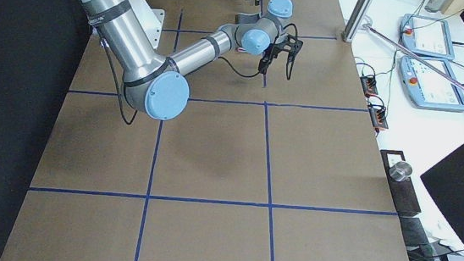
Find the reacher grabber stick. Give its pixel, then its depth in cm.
(367, 23), 164.9 cm
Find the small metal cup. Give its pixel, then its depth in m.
(401, 171), 1.084 m
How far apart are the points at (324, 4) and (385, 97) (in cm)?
56.2
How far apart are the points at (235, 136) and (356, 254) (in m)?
0.52
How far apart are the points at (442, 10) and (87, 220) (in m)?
2.02
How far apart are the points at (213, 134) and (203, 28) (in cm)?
58.6
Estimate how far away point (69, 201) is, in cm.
101.4
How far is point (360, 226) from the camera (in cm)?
96.7
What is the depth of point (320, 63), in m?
1.36
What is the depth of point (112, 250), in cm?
93.0
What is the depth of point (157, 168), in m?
1.08
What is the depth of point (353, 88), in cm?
128.2
